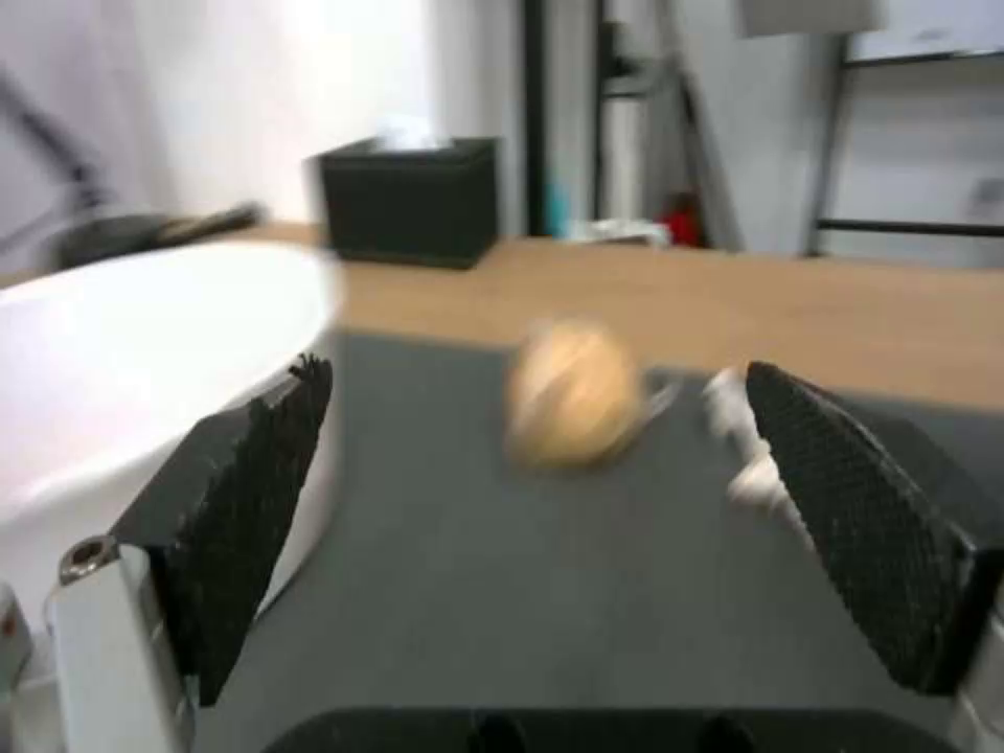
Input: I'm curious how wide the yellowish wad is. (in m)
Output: 0.09 metres
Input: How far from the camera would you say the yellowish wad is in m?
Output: 0.29 metres
